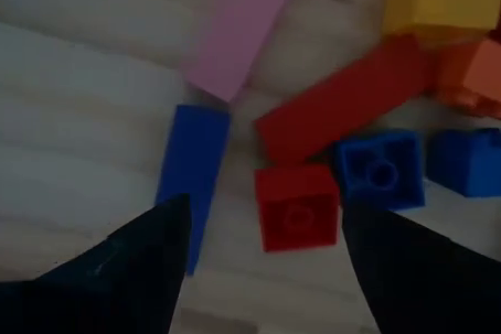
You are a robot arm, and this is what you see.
the red bar @ 344,95 overall length: 8.0 centimetres
the red bar @ 344,95 real width: 2.5 centimetres
est. distance the pink bar @ 245,18 to the blue bar @ 193,167: 6.7 centimetres
the small red block @ 297,207 distance from the red bar @ 344,95: 5.2 centimetres
